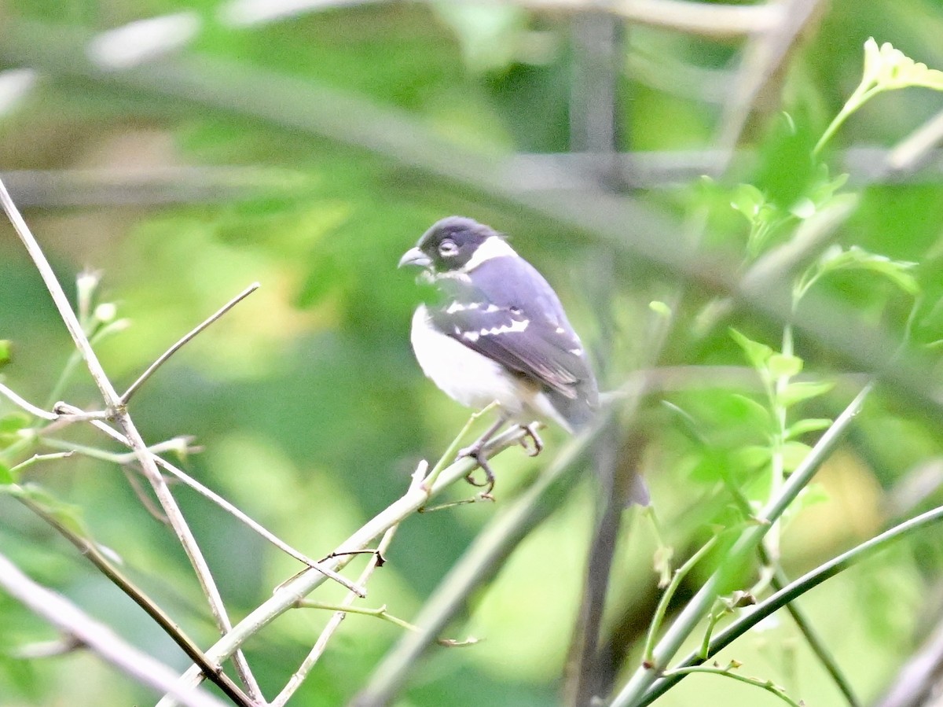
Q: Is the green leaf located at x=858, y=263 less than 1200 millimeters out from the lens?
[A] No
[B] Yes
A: B
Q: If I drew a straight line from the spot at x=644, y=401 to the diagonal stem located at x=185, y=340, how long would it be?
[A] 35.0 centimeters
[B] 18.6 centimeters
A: B
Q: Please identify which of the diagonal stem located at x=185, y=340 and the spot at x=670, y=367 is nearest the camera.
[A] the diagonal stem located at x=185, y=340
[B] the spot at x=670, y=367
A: B
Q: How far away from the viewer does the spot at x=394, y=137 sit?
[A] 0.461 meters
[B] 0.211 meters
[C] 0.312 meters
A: A
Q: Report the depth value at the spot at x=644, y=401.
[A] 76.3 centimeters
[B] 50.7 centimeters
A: B
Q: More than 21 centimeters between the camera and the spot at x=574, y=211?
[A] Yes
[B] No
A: A
